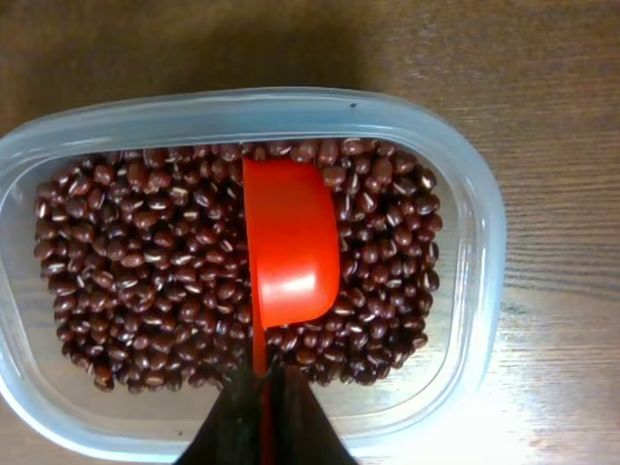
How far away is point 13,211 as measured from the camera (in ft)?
0.395

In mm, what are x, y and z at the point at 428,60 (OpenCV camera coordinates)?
(47, -69, 171)

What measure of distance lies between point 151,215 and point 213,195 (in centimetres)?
2.2

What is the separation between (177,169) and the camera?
0.135 m

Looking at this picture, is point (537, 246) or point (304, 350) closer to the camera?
point (304, 350)

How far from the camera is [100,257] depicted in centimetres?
13.8

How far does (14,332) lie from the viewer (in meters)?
0.128

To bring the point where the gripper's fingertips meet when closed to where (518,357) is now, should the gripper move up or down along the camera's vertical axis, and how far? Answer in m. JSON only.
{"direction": "down", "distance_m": 0.029}

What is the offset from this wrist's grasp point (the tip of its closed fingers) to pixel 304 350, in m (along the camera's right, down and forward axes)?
(0.006, 0.009, 0.062)

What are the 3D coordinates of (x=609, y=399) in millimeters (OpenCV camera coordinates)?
(157, 88, 233)

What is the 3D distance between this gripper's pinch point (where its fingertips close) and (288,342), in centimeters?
6.0

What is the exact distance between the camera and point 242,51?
16.7cm

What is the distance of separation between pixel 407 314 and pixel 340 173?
0.057 metres

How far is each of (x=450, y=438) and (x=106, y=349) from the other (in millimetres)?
191

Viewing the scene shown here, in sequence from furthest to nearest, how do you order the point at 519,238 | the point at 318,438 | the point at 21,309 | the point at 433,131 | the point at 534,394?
the point at 534,394
the point at 519,238
the point at 21,309
the point at 433,131
the point at 318,438

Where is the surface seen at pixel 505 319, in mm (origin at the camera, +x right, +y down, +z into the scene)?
(95, 43, 214)

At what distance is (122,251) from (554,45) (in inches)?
7.13

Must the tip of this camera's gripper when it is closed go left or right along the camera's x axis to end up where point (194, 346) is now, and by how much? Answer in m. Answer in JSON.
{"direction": "left", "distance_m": 0.035}

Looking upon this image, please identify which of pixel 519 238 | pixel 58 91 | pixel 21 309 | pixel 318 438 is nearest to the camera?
pixel 318 438

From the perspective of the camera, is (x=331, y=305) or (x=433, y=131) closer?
(x=433, y=131)

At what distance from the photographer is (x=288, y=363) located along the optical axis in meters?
0.157

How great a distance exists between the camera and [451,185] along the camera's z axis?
4.72 inches

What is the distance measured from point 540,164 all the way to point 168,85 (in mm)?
161

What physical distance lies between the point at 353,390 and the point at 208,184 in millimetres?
92

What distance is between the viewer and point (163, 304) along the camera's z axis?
0.478 feet

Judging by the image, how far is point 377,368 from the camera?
157mm

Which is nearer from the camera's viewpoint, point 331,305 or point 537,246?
point 331,305
